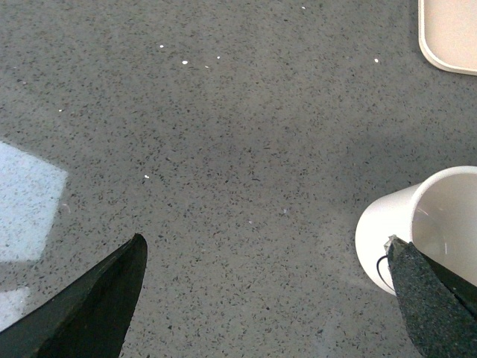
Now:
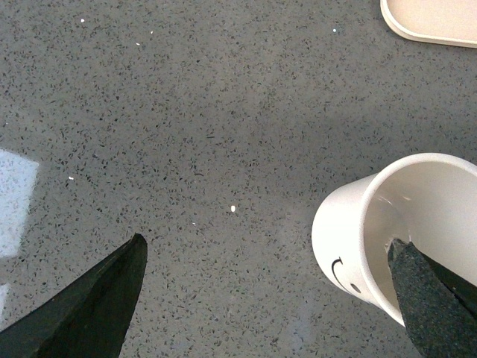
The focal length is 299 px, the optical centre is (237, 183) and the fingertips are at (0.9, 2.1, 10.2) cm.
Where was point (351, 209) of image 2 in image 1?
[397, 211]
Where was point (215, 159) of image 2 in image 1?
[270, 167]
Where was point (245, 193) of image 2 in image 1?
[296, 198]
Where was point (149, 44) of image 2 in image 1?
[216, 67]
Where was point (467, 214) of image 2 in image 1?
out of view
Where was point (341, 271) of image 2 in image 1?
[386, 268]
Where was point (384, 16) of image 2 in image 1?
[422, 50]
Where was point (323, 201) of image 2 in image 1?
[366, 209]
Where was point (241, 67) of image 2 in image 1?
[294, 89]
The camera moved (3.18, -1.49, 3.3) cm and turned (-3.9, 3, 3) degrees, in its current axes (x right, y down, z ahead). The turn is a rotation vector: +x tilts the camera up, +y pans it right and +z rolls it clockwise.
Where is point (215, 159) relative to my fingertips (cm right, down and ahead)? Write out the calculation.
Same point in image 1: (270, 167)
Lens distortion: small
With the camera's turn undone = (270, 167) rotated by (3.9, -3, -3) degrees = (253, 145)
Shift in x = 253 - 215 = 38 px
Pixels from centre = 253 - 237 = 16 px
Depth = (focal length * move right - pixels from centre * move ahead) / shift = (299 * 3.18 - 16 * 3.3) / 38 = (950.82 - 52.8) / 38 = 898.02 / 38 = 23.6 cm
Right of the camera = (x - centre x) * depth / focal length = (215 - 237) * 23.6 / 299 = -1.7 cm
Down from the camera = (y - centre y) * depth / focal length = (159 - 183) * 23.6 / 299 = -1.9 cm
Offset = (right, down, depth) - fingertips = (-1.7, -1.9, 23.6) - (0.9, 2.1, 10.2) = (-2.6, -4.0, 13.4) cm
Is that point where the fingertips would close? no
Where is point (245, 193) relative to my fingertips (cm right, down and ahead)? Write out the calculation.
Same point in image 1: (296, 198)
Lens distortion: small
With the camera's turn undone = (296, 198) rotated by (3.9, -3, -3) degrees = (280, 175)
Shift in x = 280 - 245 = 35 px
Pixels from centre = 280 - 237 = 43 px
Depth = (focal length * move right - pixels from centre * move ahead) / shift = (299 * 3.18 - 43 * 3.3) / 35 = (950.82 - 141.9) / 35 = 808.92 / 35 = 23.1 cm
Right of the camera = (x - centre x) * depth / focal length = (245 - 237) * 23.1 / 299 = 0.6 cm
Down from the camera = (y - centre y) * depth / focal length = (193 - 183) * 23.1 / 299 = 0.8 cm
Offset = (right, down, depth) - fingertips = (0.6, 0.8, 23.1) - (0.9, 2.1, 10.2) = (-0.3, -1.3, 12.9) cm
Is that point where the fingertips would close? no
